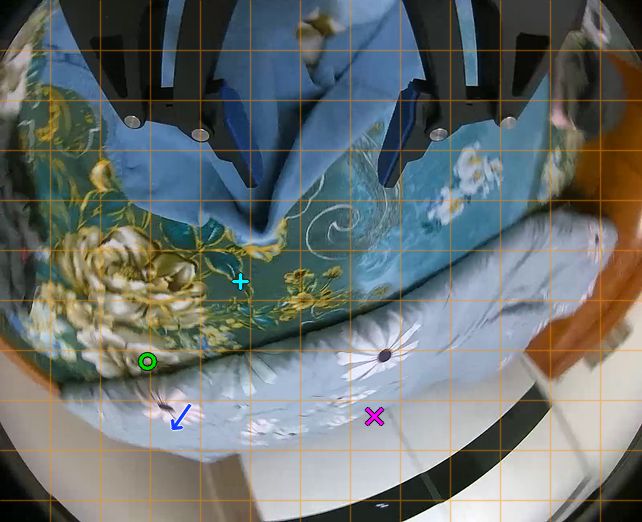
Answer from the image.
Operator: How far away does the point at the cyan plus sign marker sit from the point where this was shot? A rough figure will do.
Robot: 12 inches
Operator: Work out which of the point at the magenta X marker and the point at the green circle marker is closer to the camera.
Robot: The point at the green circle marker
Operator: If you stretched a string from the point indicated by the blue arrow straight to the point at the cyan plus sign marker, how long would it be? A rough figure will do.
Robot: 18 inches
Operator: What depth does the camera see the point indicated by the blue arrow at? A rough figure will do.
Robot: 15 inches
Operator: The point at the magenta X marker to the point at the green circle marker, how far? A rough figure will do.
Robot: 56 inches
